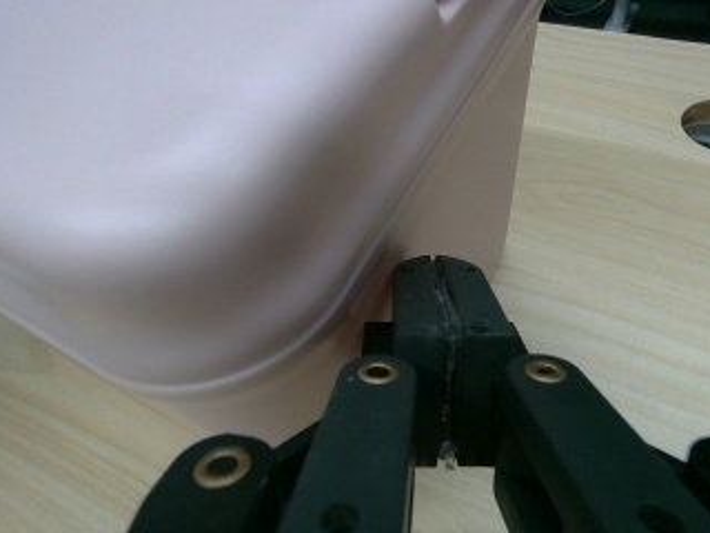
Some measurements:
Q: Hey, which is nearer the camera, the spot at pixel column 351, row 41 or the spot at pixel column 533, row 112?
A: spot at pixel column 351, row 41
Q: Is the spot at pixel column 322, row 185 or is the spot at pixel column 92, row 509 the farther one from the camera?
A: spot at pixel column 92, row 509
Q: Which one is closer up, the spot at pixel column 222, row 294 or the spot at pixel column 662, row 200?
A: spot at pixel column 222, row 294
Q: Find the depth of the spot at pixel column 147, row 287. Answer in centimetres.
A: 6.8
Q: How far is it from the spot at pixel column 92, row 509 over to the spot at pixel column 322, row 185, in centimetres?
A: 18.3
